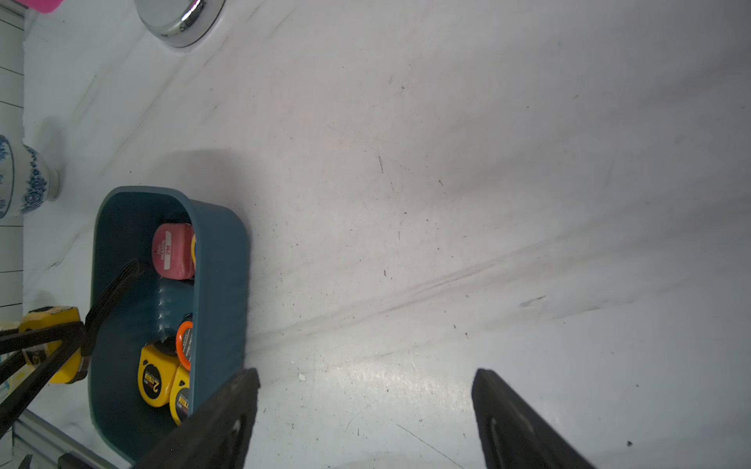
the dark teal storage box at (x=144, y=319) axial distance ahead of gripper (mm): 176
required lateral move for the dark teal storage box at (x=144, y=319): left
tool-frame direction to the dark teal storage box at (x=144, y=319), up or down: down
